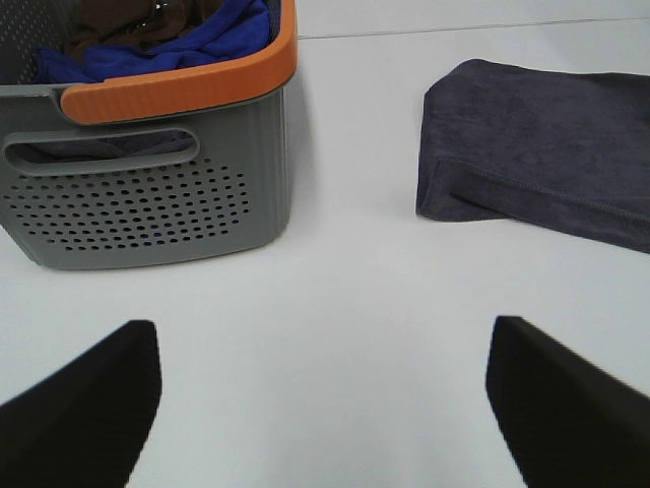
### The grey perforated basket @ [210, 198] closer than 13 cm to the fingertips? (Y/N)
N

